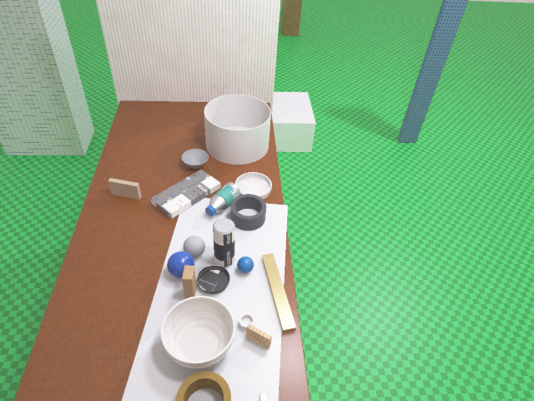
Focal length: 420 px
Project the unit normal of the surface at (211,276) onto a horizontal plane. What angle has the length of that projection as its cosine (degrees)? 90
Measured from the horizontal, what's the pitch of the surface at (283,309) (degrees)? 1
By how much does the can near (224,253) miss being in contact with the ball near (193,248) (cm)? 3
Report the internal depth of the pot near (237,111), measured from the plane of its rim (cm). 13
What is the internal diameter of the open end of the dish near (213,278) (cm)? 8
